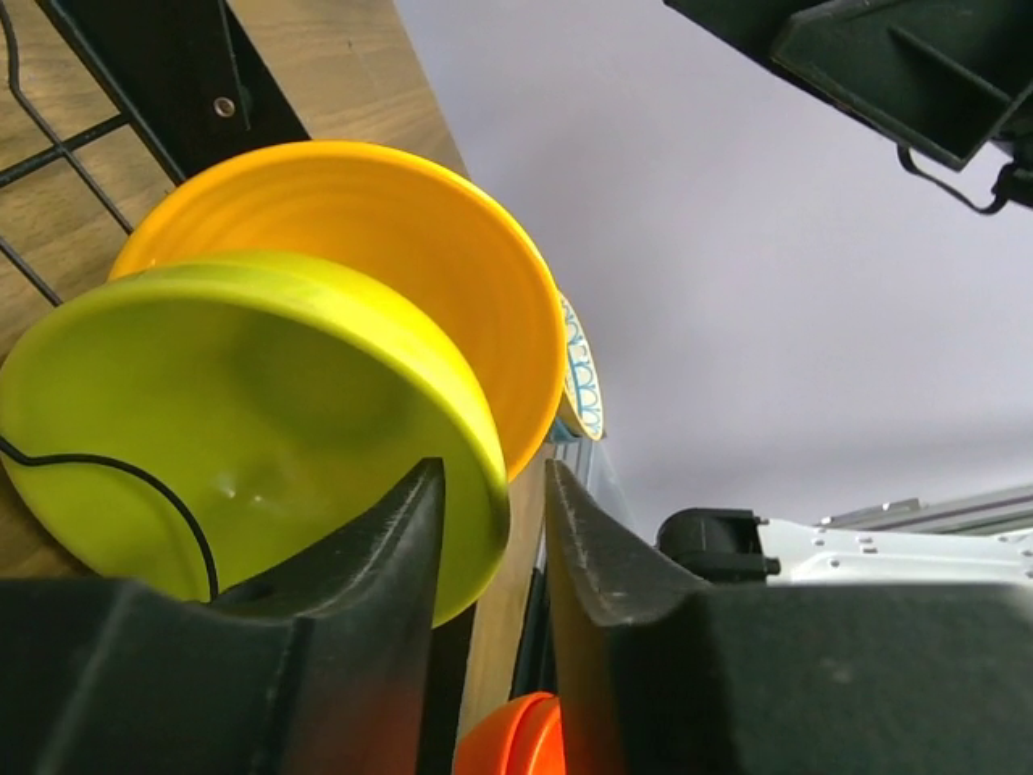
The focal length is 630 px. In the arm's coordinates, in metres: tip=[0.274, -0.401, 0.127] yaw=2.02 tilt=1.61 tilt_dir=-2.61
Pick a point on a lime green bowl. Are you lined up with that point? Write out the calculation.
Lime green bowl: pixel (275, 383)
Spot straight below the gripper: (257, 547)
Error right in the picture ≈ -0.029 m, after correcting for the viewing angle (in raw pixels, the point is right of the landing spot)
Error up in the picture ≈ 0.026 m
Picture right, in the arm's axes = (cos(yaw), sin(yaw)) = (cos(2.02), sin(2.02)) = (-0.434, 0.901)
Picture up, in the arm's axes = (-sin(yaw), cos(yaw)) = (-0.901, -0.434)
Move = error right × picture right + error up × picture up = -0.029 × (-0.434, 0.901) + 0.026 × (-0.901, -0.434) = (-0.011, -0.037) m
Target = tip + move = (0.274, -0.401) + (-0.011, -0.037) = (0.263, -0.438) m
Length of the move = √((-0.011)² + (-0.037)²) = 0.039 m
Lined up (within 0.02 m)? 0.039 ≥ 0.02, so no
